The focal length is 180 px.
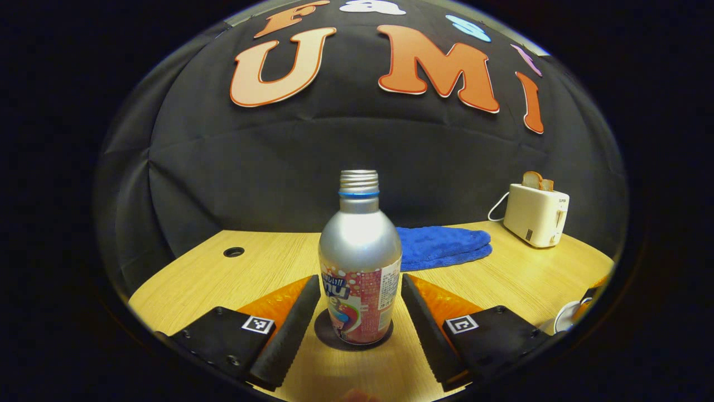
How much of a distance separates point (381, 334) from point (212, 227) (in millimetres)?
548

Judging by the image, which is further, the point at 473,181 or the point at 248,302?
the point at 473,181

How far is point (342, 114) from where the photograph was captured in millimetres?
336

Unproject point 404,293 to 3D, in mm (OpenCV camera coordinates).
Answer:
(42, 91, 138)

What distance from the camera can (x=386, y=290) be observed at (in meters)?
0.10

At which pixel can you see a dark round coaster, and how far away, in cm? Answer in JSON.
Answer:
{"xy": [326, 335], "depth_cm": 13.4}

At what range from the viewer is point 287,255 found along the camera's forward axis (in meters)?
0.33

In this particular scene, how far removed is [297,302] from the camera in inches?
4.02

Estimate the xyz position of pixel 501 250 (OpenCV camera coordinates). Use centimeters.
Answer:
(33.4, 12.3, 29.7)

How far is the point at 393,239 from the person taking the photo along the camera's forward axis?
0.10 metres

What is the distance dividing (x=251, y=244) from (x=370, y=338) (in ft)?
1.18

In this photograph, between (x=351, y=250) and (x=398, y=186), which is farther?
(x=398, y=186)

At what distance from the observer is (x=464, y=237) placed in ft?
1.06

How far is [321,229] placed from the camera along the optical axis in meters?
0.44

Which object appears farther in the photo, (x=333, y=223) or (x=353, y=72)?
(x=353, y=72)

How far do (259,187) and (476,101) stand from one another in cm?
61.5

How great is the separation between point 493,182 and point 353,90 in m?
0.47

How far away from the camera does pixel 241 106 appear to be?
307 millimetres

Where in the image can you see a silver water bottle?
(360, 257)
